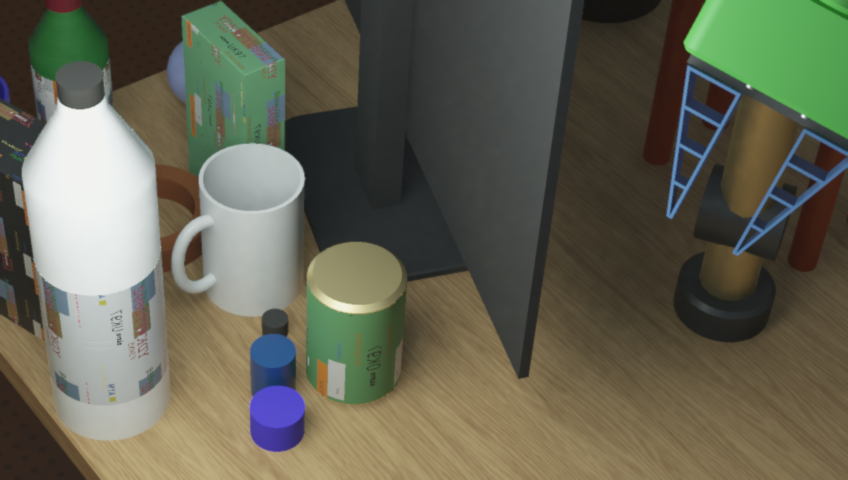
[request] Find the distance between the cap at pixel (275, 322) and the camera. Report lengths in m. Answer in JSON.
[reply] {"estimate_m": 1.4}
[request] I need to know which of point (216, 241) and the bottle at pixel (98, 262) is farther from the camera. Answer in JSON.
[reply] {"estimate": "point (216, 241)"}
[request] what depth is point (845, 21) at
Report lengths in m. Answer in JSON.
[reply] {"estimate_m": 0.9}
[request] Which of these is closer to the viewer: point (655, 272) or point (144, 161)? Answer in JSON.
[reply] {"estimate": "point (144, 161)"}
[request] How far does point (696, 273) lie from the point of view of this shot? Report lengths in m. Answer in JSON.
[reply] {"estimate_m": 1.4}
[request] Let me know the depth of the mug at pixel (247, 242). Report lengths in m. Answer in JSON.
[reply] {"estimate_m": 1.3}
